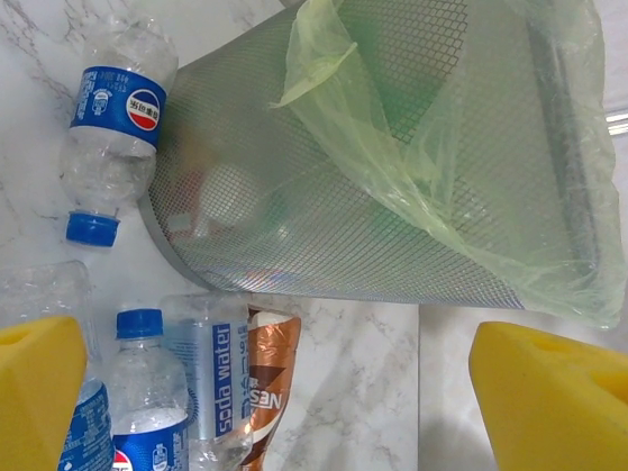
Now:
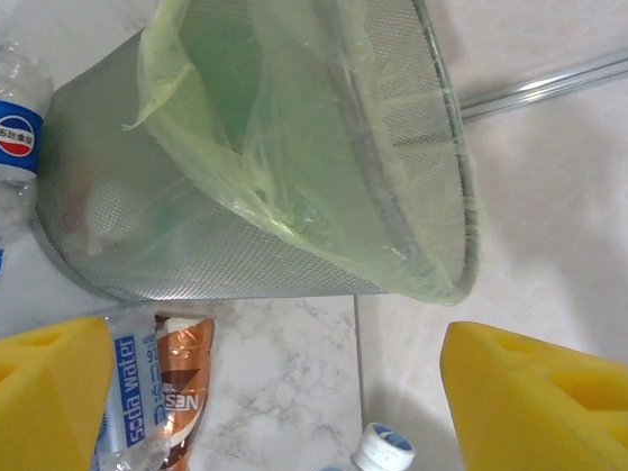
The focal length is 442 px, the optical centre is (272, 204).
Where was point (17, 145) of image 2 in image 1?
[145, 119]
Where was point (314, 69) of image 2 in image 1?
[523, 49]
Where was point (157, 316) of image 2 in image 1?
[249, 308]
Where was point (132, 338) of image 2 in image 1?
[228, 327]
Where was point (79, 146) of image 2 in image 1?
[204, 125]
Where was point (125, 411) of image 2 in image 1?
[216, 400]
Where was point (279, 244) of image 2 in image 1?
[420, 241]
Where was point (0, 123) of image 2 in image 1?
[133, 95]
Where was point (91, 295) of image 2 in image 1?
[185, 278]
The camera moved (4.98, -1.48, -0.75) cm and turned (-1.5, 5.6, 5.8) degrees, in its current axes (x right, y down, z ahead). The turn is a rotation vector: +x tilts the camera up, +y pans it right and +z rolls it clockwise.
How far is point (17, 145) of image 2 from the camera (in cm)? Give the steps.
Same point in image 1: (145, 119)
Lens distortion: small
Corrected for the turn = (145, 119) rotated by (1.5, -5.6, -5.8) degrees = (87, 120)
Parallax in x = 87 - 17 = 70 px
Pixels from centre = 87 - 272 = -185 px
Depth = (focal length * move right - pixels from centre * move ahead) / parallax = (442 * 4.98 - (-185) * (-0.75)) / 70 = (2201.16 - 138.75) / 70 = 2062.41 / 70 = 29.5 cm
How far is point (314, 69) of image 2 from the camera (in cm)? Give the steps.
Same point in image 1: (523, 49)
Lens distortion: small
Corrected for the turn = (523, 49) rotated by (1.5, -5.6, -5.8) degrees = (454, 22)
Parallax in x = 454 - 314 = 140 px
Pixels from centre = 454 - 272 = 182 px
Depth = (focal length * move right - pixels from centre * move ahead) / parallax = (442 * 4.98 - 182 * (-0.75)) / 140 = (2201.16 - (-136.5)) / 140 = 2337.66 / 140 = 16.7 cm
